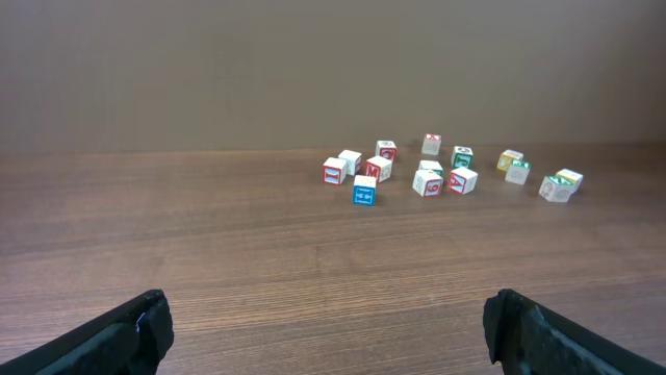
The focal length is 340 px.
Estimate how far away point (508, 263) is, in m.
0.384
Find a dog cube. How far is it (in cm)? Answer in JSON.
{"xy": [463, 176], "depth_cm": 50.5}
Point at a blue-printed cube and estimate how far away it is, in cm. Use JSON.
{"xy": [364, 181], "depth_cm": 46.8}
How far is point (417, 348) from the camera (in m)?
0.282
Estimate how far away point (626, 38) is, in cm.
64.4
